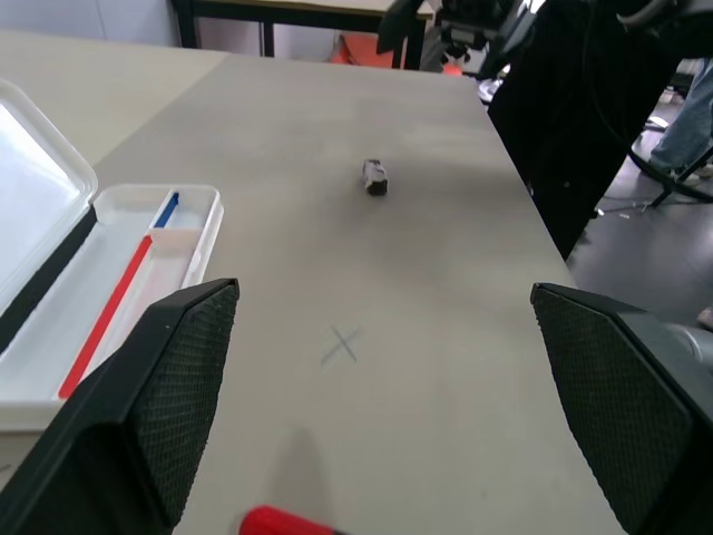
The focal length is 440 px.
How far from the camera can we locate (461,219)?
0.341 meters

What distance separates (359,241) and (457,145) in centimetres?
22.4

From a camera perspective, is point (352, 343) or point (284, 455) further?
point (352, 343)

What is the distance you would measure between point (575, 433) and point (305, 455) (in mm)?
117

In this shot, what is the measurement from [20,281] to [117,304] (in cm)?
4.5

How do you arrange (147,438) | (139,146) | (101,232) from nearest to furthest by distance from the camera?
(147,438)
(101,232)
(139,146)

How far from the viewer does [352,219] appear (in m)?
0.327

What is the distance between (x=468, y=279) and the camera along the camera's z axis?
0.276 meters

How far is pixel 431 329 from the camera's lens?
0.236 metres

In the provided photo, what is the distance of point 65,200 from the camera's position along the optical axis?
25.4 centimetres

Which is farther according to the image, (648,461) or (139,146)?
(139,146)

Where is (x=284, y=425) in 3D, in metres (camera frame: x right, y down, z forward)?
(-0.030, 0.066, 0.184)

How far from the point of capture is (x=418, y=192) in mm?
370

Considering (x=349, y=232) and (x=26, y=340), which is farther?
(x=349, y=232)

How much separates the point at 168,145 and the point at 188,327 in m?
0.387

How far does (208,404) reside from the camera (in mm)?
83

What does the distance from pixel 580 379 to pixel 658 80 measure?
3.220ft

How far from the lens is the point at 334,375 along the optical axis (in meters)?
0.207

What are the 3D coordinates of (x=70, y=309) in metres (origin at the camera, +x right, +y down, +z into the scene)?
(-0.152, 0.021, 0.233)

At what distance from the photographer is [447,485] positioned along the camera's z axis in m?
0.167

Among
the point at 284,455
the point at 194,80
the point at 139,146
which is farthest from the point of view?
the point at 194,80

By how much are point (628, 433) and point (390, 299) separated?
0.614 feet

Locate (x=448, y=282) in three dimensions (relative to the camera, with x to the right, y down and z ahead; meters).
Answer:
(0.057, 0.008, 0.271)
